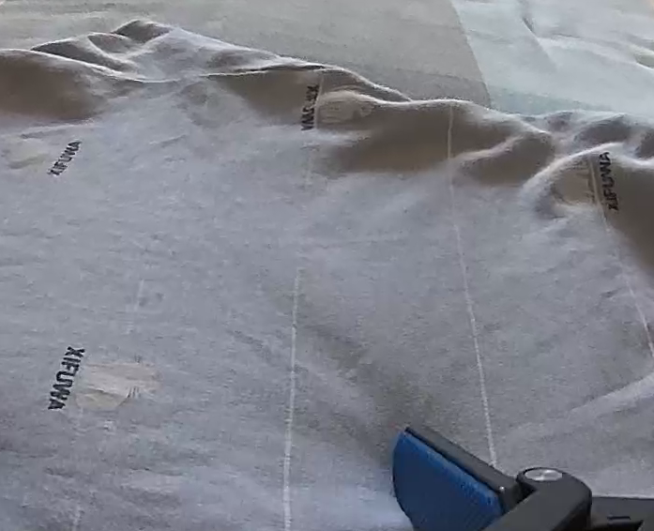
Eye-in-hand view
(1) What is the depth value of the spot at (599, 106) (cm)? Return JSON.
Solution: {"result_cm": 30.2}
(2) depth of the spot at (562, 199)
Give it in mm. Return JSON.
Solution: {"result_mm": 223}
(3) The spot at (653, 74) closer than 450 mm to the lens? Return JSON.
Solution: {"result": true}
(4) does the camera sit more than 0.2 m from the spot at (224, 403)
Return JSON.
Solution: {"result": false}
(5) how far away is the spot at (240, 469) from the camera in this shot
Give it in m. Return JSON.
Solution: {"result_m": 0.142}
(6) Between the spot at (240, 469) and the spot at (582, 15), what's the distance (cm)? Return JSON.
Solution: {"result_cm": 37.8}
